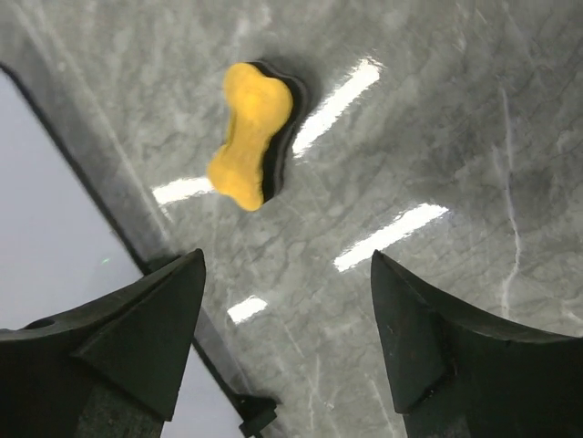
Which object has the greater depth, the eraser near (253,132) or the spot at pixel (24,232)?
the spot at pixel (24,232)
Going by depth from the camera, is the spot at pixel (424,338) the nearer one relative to the spot at pixel (331,146)? Write 1 for yes and 0 for no.
1
Looking at this photo, what's the depth of the spot at pixel (553,61)?
approximately 125 mm
Does the spot at pixel (237,66) appear closer to the camera than the spot at pixel (272,407) in this picture? Write 1 for yes and 0 for no.
1
how far the eraser near (253,132) from the spot at pixel (24,232)
approximately 194 mm
What's the distance between the spot at pixel (553,61) and the spot at pixel (237,66)?
approximately 124 mm
Tell me the distance from the viewpoint to the spot at pixel (408,92).
approximately 151 mm
